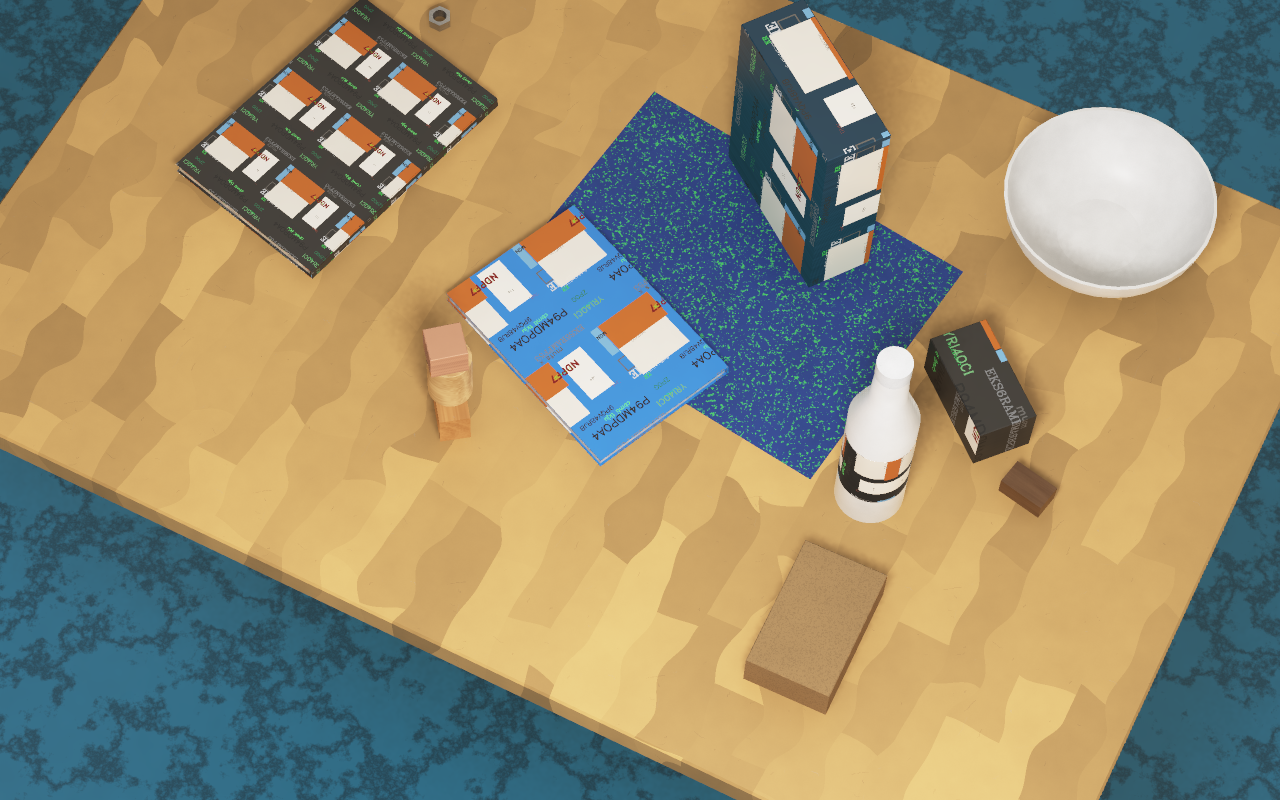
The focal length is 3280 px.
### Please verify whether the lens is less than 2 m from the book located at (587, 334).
No

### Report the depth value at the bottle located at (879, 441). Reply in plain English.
Roughly 2.67 m from the viewpoint.

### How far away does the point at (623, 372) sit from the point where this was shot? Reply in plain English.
I'd say 2.84 m.

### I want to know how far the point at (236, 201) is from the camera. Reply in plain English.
Estimated at 2.91 m.

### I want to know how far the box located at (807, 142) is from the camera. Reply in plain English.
Its depth is about 2.75 m.

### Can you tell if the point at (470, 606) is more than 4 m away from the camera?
No

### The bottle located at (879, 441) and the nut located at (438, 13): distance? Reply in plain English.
I get 0.65 m.

